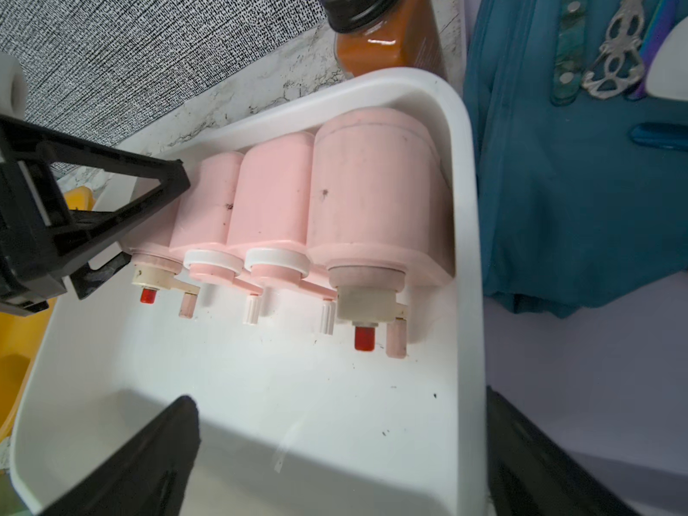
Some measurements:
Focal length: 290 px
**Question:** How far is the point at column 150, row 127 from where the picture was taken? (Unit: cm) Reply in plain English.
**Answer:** The image puts the point at column 150, row 127 at a depth of 47.2cm.

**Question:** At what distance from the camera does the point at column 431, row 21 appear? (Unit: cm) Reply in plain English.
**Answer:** The distance between the lens and the point at column 431, row 21 is 15.4cm.

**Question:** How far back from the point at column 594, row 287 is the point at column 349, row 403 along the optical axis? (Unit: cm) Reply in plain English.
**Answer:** The distance from the camera to the point at column 349, row 403 minus the distance to the point at column 594, row 287 comes out to 6.1cm.

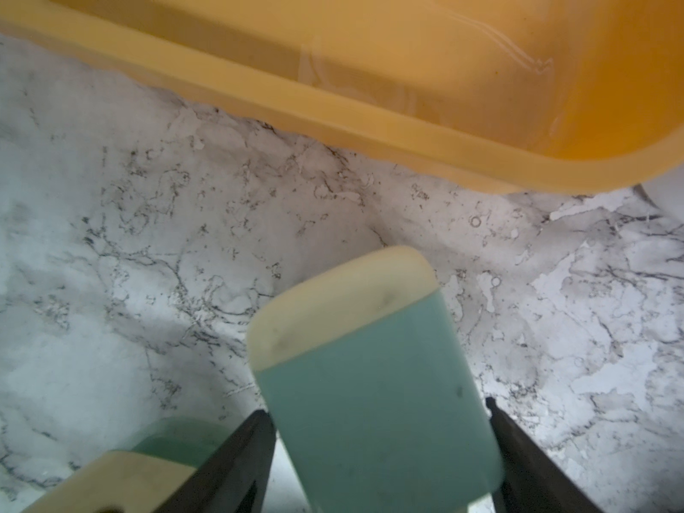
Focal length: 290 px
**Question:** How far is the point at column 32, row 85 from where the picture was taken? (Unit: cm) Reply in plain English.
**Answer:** The image puts the point at column 32, row 85 at a depth of 16.5cm.

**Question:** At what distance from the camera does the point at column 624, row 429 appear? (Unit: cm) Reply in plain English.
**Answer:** The distance between the lens and the point at column 624, row 429 is 13.0cm.

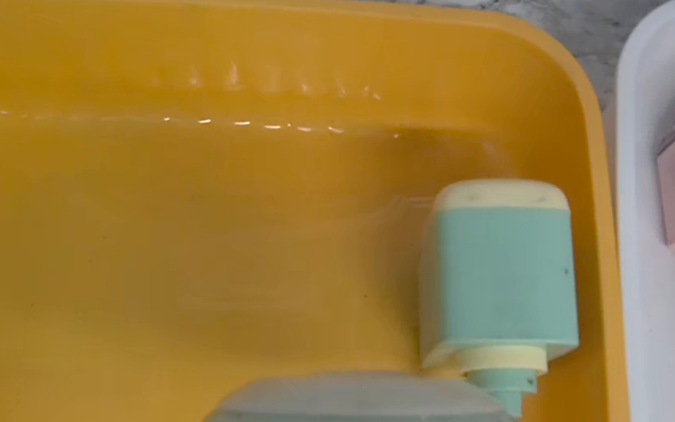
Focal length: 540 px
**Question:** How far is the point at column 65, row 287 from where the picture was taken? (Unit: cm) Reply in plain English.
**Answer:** The image puts the point at column 65, row 287 at a depth of 27.3cm.

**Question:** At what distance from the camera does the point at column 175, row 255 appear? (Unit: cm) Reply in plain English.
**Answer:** The distance between the lens and the point at column 175, row 255 is 28.0cm.

